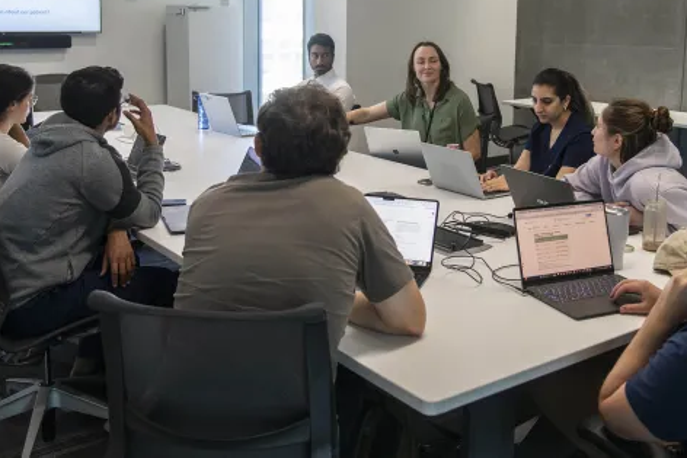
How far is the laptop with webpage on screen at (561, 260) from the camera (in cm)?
214.8
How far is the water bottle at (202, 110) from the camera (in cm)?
491.8
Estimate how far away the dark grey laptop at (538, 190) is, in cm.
268.8
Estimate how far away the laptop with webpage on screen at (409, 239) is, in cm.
228.7
